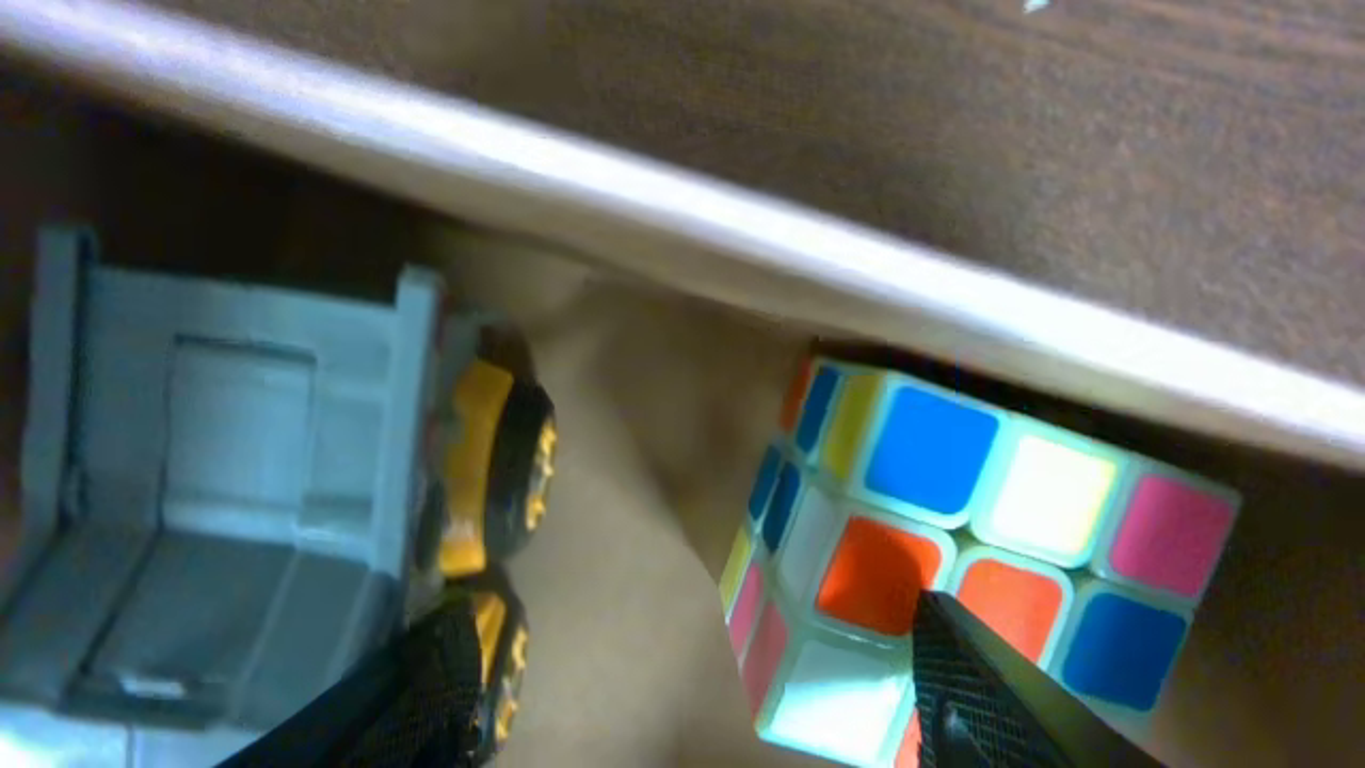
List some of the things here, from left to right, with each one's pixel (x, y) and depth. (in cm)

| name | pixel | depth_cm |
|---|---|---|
| gray toy truck | [233, 496] | 9.6 |
| colorful puzzle cube | [1093, 560] | 10.6 |

